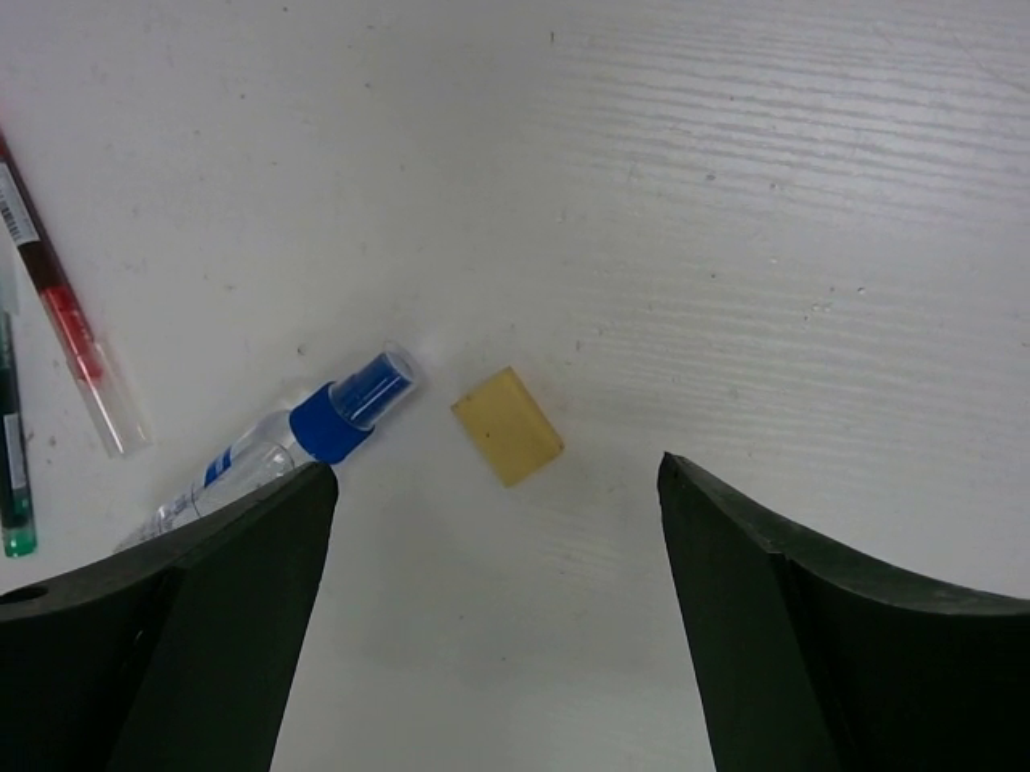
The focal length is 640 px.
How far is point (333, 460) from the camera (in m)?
0.202
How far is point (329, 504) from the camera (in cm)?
14.3
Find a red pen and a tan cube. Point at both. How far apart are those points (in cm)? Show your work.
Red pen: at (113, 410), depth ≈ 23.9 cm
Tan cube: at (499, 414), depth ≈ 19.7 cm
Difference across the image ≈ 14.8 cm
Depth difference = 23.9 - 19.7 = 4.2 cm
Straight-line distance = √(difference across the image² + depth difference²) = √(14.8² + 4.2²) = 15.4 cm
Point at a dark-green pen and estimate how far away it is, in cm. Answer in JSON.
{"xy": [16, 499], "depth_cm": 24.9}
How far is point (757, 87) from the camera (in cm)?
18.2
